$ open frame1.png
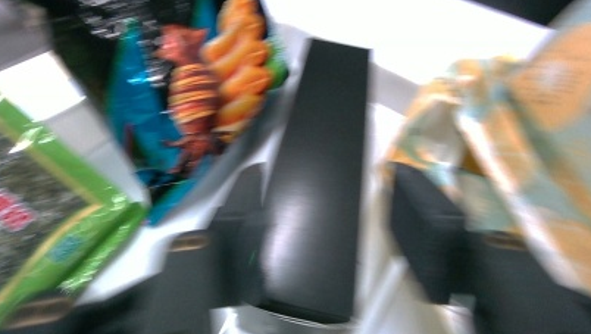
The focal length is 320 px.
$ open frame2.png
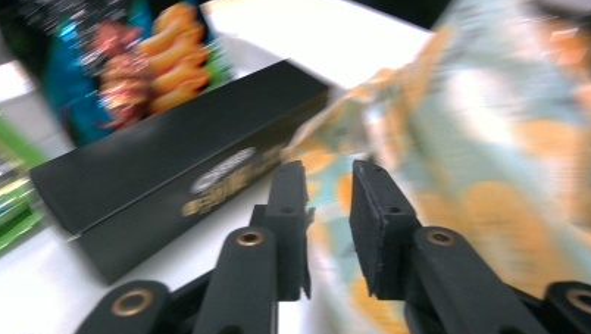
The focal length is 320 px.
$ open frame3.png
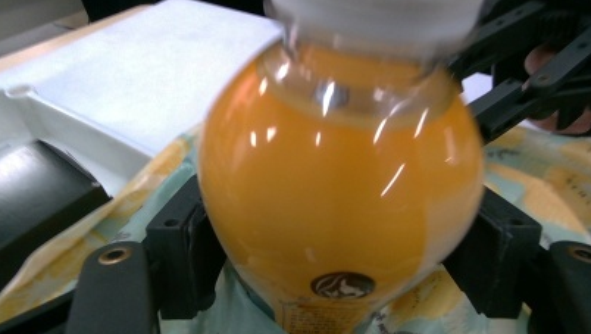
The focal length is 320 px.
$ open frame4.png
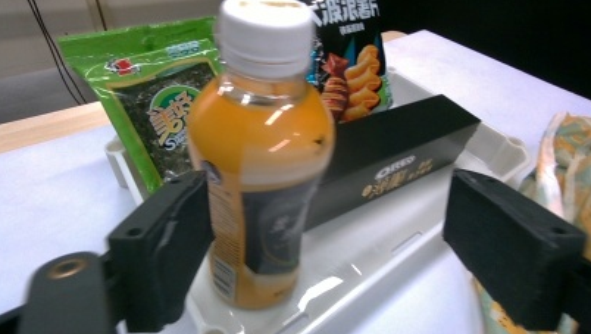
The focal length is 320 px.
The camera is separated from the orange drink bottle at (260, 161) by 11 centimetres.
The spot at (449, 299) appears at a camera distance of 22 centimetres.
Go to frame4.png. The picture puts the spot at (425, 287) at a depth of 22 centimetres.
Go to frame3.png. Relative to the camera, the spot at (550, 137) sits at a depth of 17 centimetres.
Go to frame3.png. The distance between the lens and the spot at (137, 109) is 27 centimetres.
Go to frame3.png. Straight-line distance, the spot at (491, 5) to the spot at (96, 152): 26 centimetres.
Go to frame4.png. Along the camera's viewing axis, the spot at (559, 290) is 6 centimetres out.
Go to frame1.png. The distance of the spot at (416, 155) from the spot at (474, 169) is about 4 centimetres.
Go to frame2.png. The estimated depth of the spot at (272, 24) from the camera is 43 centimetres.
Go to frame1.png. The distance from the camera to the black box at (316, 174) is 15 centimetres.
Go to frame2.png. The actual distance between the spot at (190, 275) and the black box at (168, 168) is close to 7 centimetres.
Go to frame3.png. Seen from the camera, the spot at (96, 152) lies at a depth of 21 centimetres.
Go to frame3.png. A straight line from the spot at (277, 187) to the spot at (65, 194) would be 12 centimetres long.
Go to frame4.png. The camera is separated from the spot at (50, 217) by 23 centimetres.
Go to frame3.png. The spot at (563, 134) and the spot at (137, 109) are 31 centimetres apart.
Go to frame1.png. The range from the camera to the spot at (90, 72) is 15 centimetres.
